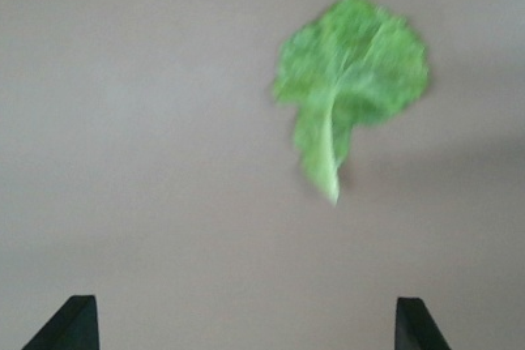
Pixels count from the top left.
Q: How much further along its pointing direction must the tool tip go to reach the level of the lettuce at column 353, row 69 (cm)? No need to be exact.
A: 28 cm.
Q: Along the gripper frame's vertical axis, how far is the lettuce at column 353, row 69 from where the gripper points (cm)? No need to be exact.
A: Up: 9 cm.
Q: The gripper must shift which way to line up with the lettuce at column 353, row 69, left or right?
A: Right.
